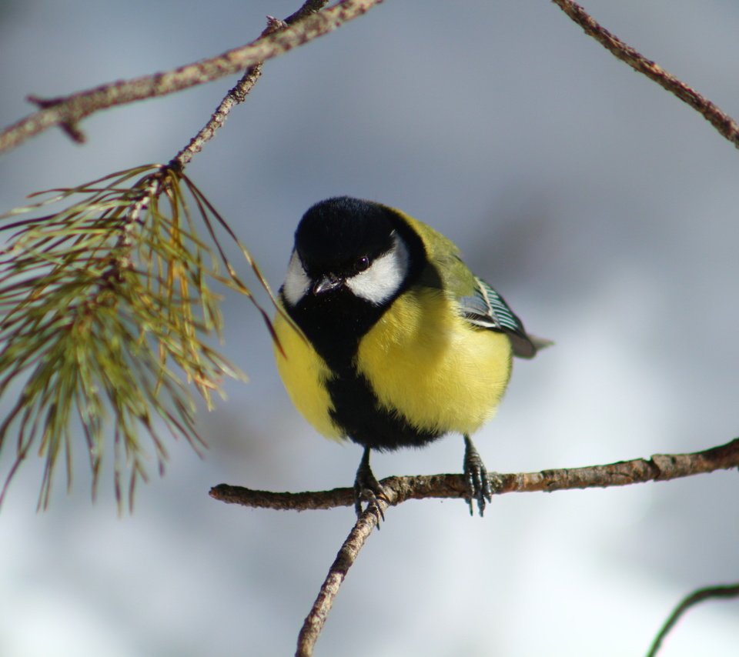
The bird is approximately 61 mm in width.
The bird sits 310 mm from the camera.
